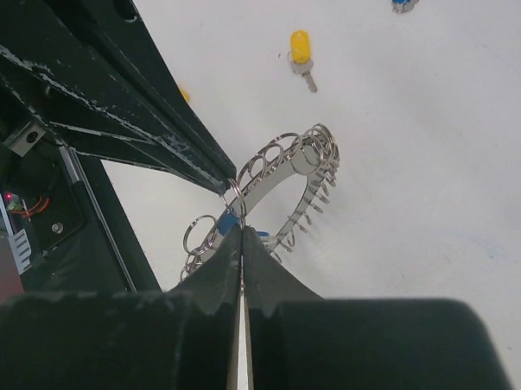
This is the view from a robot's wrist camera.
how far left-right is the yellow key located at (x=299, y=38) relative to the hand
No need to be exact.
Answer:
Probably 7 cm right.
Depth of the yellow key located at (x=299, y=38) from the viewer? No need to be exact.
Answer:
Roughly 41 cm from the viewpoint.
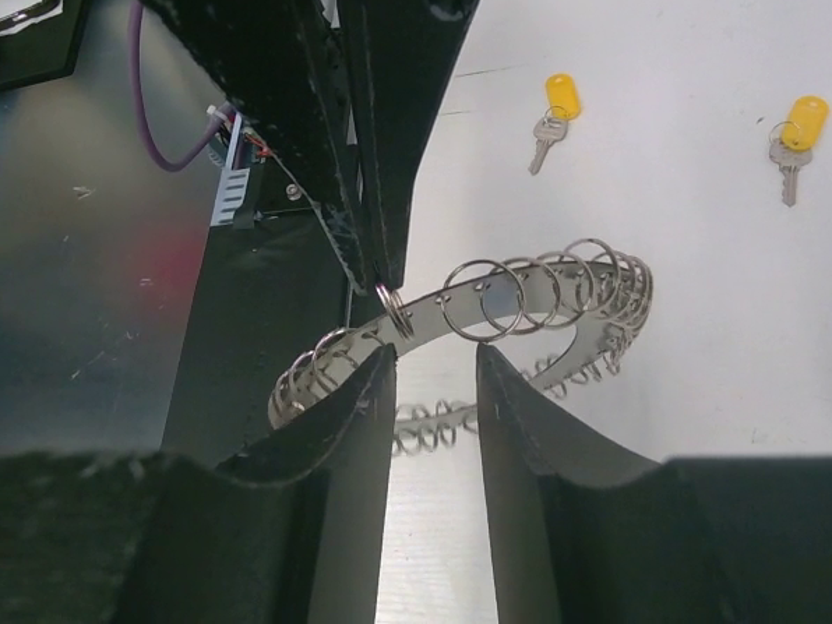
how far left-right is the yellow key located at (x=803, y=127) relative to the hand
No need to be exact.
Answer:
Probably 25 cm right.
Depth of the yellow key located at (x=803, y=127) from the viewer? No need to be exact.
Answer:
Roughly 37 cm from the viewpoint.
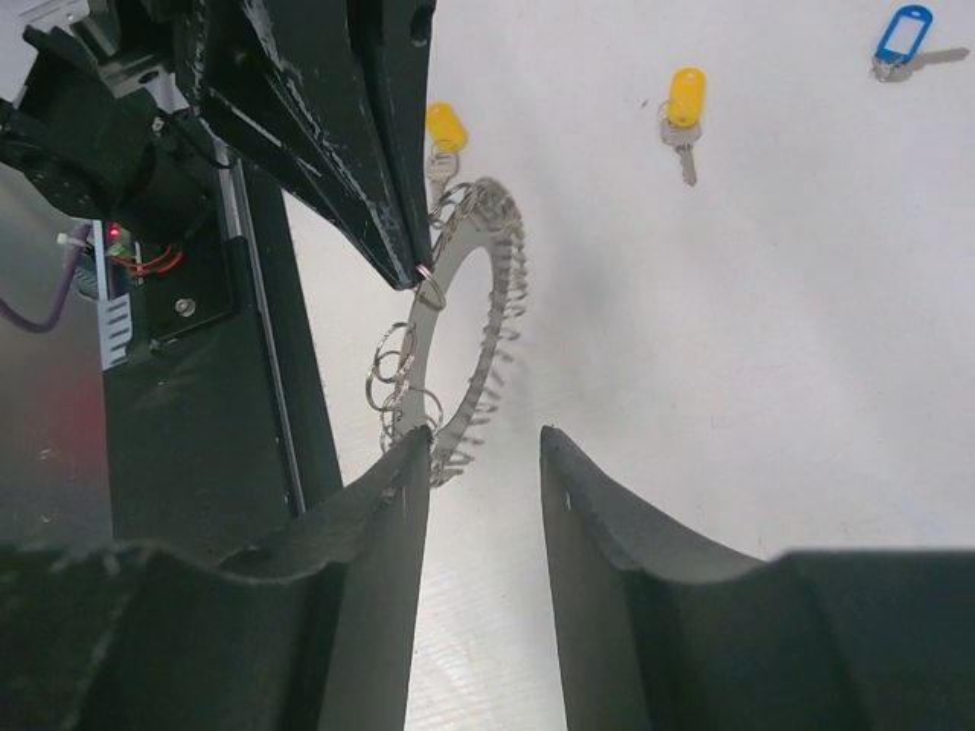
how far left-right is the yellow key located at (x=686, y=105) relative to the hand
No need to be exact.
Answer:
Probably 13 cm right.
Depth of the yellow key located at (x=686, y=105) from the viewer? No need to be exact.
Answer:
Roughly 39 cm from the viewpoint.
